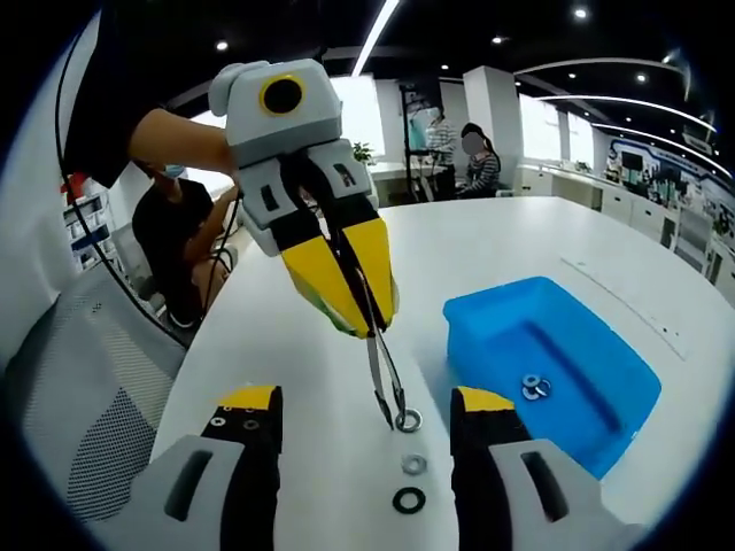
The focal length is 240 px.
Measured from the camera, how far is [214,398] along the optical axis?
169 millimetres

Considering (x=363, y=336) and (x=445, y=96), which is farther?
(x=445, y=96)

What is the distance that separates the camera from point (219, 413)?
70 mm

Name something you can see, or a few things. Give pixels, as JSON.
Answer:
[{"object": "container", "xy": [574, 346]}, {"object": "tweezers", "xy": [374, 370]}]

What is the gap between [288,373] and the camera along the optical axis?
197mm

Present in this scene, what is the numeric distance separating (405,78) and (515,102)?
3004mm

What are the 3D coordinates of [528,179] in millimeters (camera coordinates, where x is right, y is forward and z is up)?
(2137, 2514, 1343)

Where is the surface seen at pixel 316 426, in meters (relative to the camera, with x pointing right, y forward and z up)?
(-0.038, 0.150, -0.106)

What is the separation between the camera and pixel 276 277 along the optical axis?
0.37 m

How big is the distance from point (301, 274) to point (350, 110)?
4457mm

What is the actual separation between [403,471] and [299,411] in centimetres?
9.0

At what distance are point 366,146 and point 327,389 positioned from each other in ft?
10.74

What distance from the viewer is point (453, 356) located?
18.0 centimetres

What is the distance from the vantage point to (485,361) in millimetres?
130

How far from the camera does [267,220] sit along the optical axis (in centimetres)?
11.0

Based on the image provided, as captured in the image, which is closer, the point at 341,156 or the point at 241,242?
the point at 341,156

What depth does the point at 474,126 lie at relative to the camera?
5.478 ft

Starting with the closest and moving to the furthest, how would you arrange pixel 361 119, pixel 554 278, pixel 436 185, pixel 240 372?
pixel 240 372
pixel 554 278
pixel 436 185
pixel 361 119
